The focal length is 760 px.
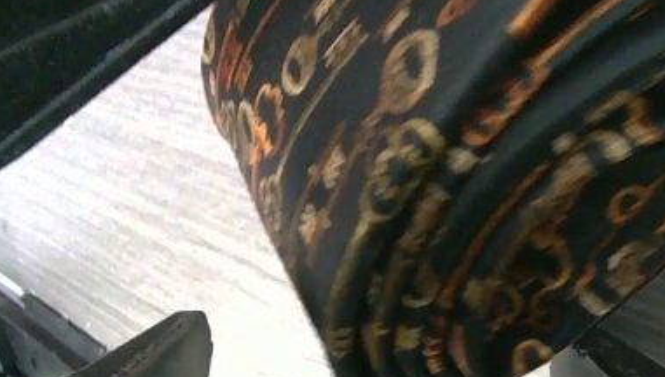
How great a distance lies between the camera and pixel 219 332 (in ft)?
0.799

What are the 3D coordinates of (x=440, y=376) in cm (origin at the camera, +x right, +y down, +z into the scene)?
(1.4, 2.5, 9.7)

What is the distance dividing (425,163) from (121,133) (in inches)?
7.44

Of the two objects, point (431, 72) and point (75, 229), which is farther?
point (75, 229)

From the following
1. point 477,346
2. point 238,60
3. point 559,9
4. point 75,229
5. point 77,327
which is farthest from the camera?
point 77,327

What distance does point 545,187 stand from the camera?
0.082 meters

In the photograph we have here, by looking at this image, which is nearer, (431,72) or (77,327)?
(431,72)

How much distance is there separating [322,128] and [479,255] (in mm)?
24

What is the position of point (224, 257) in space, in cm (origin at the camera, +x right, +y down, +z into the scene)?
(-3.2, 2.1, 22.8)

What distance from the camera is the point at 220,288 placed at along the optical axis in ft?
0.770

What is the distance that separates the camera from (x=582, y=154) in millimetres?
81

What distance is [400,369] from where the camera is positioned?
9.4 centimetres

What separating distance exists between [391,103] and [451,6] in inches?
0.47

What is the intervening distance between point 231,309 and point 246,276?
0.057 feet

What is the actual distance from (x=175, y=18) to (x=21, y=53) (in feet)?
0.061

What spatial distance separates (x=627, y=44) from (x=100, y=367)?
0.280ft

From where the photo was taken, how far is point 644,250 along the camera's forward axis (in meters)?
0.098

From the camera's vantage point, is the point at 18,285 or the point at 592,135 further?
the point at 18,285

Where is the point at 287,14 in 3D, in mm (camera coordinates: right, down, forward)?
(-6, -24, 107)

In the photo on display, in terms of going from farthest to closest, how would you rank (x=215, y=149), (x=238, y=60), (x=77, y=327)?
1. (x=77, y=327)
2. (x=215, y=149)
3. (x=238, y=60)

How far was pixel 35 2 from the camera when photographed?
0.304 ft

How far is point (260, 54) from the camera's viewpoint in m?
0.109

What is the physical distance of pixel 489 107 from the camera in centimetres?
7.5
